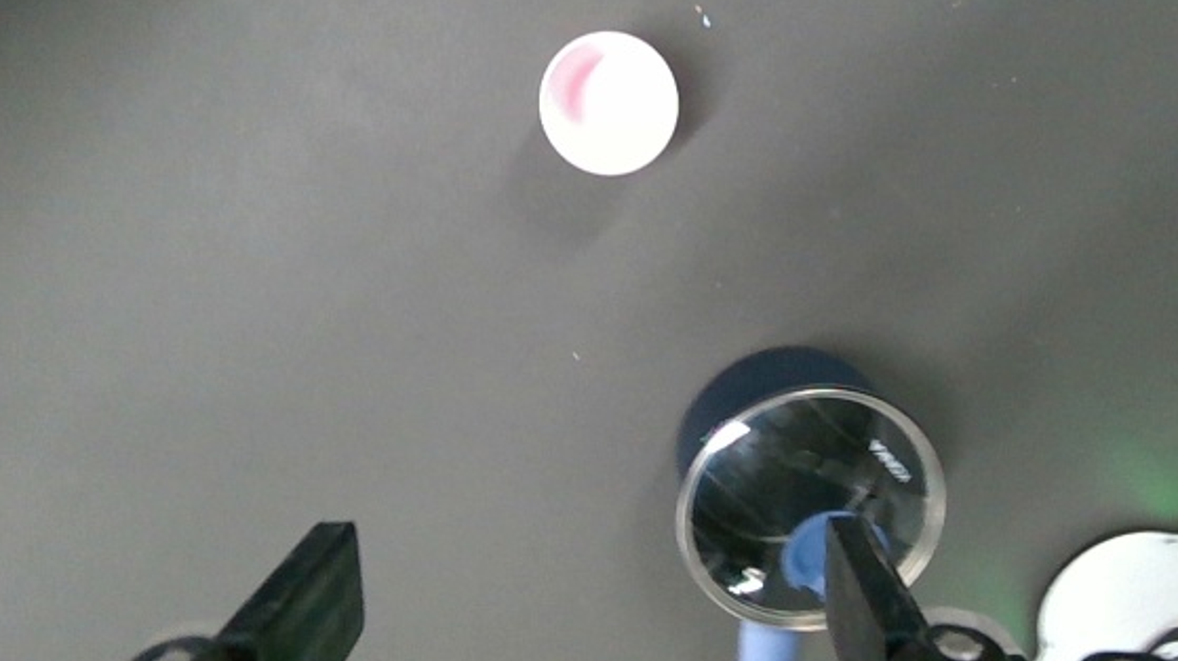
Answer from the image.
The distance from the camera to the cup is 19.4 in.
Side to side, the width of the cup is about 3.1 in.
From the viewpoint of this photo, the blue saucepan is 20.4 in away.
